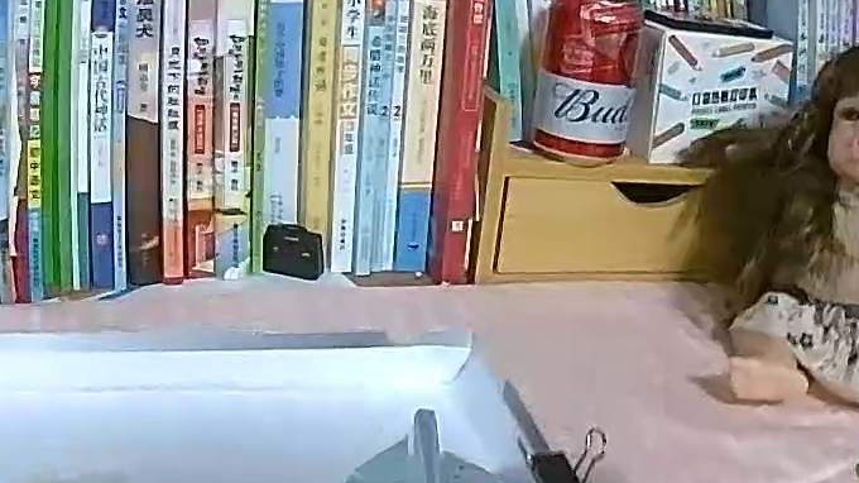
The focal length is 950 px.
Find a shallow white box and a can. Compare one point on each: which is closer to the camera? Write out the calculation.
Shallow white box: at (154, 430), depth ~ 43.5 cm
Can: at (596, 25), depth ~ 58.9 cm
Comparison: 43.5 < 58.9
Closer: shallow white box
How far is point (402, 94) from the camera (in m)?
0.621
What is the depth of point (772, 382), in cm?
50.7
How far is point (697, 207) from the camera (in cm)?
67.0
